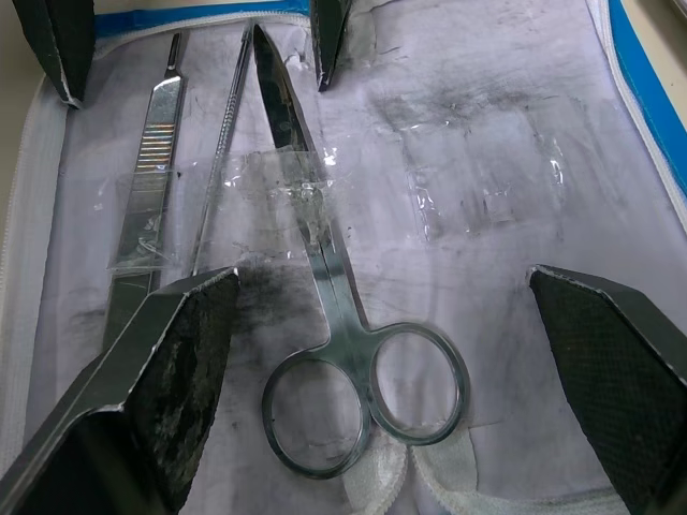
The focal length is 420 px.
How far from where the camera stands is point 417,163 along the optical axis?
0.113m

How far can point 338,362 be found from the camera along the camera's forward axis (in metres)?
0.095

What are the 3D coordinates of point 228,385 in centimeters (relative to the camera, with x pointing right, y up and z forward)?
(-2.6, -3.0, 9.4)

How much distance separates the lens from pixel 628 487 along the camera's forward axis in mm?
67

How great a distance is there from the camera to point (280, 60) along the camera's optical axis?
0.129m

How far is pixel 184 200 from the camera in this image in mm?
110

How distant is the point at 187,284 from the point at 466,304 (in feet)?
0.205

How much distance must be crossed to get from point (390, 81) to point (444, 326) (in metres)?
0.073

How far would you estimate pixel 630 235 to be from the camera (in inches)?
4.04

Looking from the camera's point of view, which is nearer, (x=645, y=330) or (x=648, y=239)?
(x=645, y=330)

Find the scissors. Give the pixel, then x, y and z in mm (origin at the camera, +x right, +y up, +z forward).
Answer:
[322, 291], at (-5, -9, 102)

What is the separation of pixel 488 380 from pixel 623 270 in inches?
1.70

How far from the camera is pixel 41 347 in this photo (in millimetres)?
92

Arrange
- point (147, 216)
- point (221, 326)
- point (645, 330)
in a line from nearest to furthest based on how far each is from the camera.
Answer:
point (645, 330), point (221, 326), point (147, 216)

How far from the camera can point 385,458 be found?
0.087 meters

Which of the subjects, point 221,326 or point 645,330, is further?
point 221,326

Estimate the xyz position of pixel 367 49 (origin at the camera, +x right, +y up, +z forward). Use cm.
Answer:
(0.7, 6.2, 12.7)

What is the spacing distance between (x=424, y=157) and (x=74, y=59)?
0.101m
